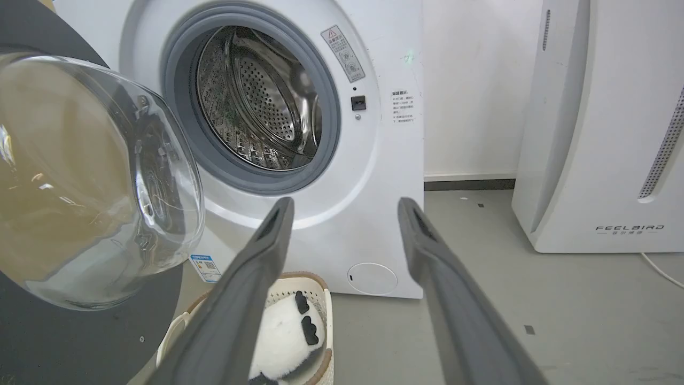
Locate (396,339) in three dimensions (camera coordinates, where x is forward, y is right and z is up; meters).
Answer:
(0.564, 0.122, -0.328)

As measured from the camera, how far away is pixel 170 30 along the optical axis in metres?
0.419

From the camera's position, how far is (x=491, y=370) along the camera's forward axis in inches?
2.04

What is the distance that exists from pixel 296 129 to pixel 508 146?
2.337ft

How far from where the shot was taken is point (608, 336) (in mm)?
487

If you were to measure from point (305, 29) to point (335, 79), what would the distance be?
0.259 ft

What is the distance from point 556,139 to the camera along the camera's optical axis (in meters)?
0.554

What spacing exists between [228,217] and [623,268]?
0.955 m

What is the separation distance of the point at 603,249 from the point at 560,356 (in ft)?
1.079

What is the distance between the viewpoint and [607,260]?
0.630 meters

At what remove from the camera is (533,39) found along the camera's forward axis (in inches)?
27.66

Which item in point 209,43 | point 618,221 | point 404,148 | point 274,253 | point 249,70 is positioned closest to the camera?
point 274,253

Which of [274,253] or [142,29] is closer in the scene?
[274,253]

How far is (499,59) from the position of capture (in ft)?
2.446

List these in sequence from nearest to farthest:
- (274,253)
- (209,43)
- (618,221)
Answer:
(274,253)
(209,43)
(618,221)

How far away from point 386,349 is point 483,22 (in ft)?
2.848

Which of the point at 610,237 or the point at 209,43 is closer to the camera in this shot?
the point at 209,43

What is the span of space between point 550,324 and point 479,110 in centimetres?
61.4

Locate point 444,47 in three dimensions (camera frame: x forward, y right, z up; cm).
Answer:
(76.2, 30.4, 41.3)

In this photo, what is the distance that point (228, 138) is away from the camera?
658mm

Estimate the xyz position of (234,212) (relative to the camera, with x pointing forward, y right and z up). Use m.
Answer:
(0.596, -0.241, -0.054)

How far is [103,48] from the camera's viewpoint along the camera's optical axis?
1.438 ft

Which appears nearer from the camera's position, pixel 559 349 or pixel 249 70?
pixel 559 349
